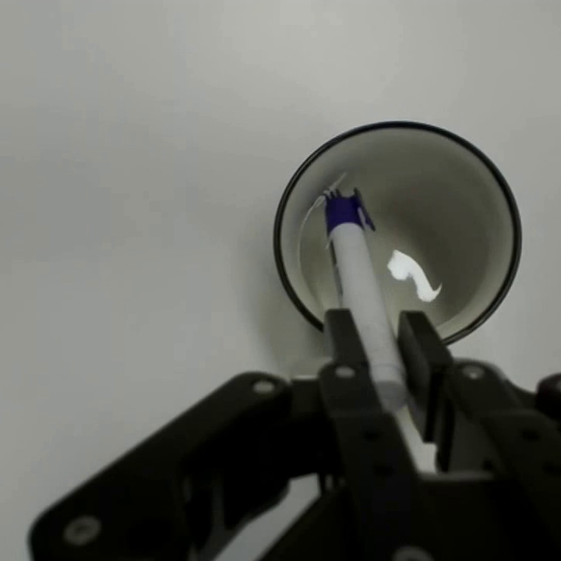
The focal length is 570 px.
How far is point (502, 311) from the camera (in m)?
0.29
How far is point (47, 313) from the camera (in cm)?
32.5
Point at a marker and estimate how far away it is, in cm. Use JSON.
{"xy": [361, 298], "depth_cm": 17.8}
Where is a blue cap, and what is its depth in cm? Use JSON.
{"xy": [344, 207], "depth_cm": 22.4}
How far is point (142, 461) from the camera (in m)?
0.10
